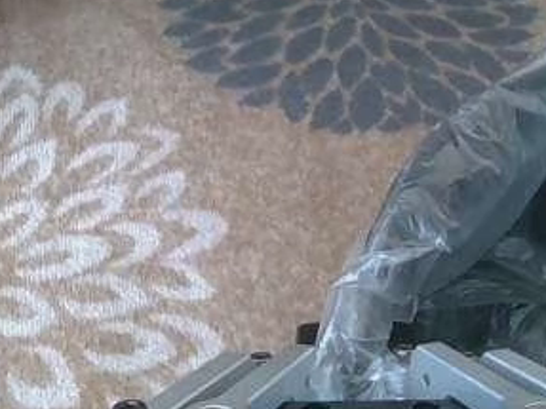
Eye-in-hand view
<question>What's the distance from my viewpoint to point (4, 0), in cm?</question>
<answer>Around 72.9 centimetres</answer>
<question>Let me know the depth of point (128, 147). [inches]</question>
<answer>Around 24.7 inches</answer>
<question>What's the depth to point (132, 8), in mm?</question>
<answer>Around 728 millimetres</answer>
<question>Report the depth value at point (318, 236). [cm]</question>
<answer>Around 58.0 centimetres</answer>
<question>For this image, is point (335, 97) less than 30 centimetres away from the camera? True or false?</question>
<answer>False</answer>
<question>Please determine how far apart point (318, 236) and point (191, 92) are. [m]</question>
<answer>Around 0.184 metres</answer>
